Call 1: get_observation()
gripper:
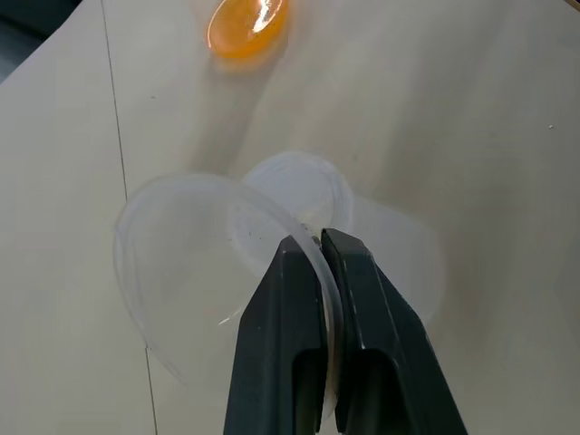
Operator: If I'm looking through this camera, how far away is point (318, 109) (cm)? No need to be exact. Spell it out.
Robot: twenty-nine centimetres
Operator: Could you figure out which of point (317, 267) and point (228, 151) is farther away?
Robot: point (228, 151)
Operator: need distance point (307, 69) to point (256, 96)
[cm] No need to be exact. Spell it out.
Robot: five centimetres
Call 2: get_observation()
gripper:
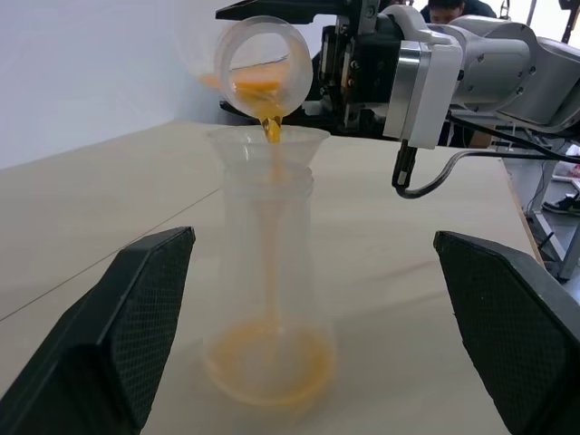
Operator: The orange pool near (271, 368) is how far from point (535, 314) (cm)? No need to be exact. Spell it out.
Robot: nineteen centimetres
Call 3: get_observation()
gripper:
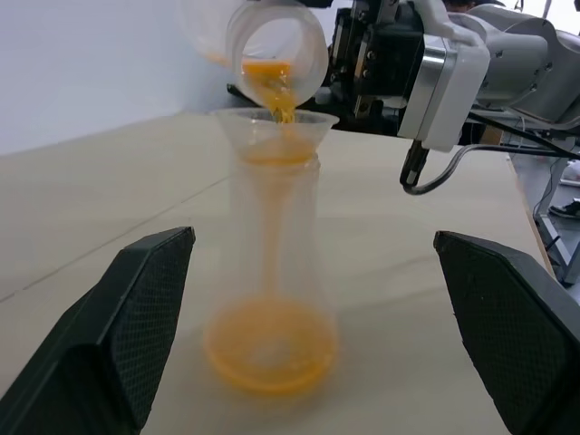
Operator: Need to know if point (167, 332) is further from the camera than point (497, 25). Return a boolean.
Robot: false
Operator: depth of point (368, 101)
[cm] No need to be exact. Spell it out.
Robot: eighteen centimetres
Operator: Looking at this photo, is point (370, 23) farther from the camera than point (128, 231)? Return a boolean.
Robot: false
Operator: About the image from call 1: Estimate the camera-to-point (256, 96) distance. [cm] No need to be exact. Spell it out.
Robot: thirty-three centimetres
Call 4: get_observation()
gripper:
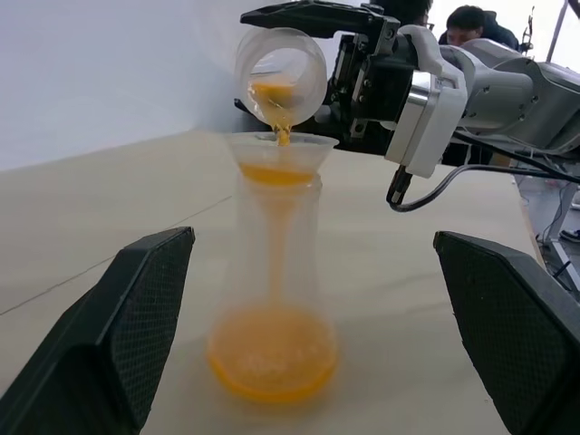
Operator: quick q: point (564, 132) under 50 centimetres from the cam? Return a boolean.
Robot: true
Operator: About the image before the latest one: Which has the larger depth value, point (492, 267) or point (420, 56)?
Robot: point (420, 56)
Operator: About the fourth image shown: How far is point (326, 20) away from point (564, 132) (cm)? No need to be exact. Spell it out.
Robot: nineteen centimetres
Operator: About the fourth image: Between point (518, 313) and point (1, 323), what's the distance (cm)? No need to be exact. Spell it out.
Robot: thirty-three centimetres
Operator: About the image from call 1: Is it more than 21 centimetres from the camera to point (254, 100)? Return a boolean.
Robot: true
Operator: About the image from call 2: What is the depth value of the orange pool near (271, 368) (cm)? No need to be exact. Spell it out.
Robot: twenty-two centimetres
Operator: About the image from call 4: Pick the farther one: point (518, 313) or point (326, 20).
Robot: point (326, 20)
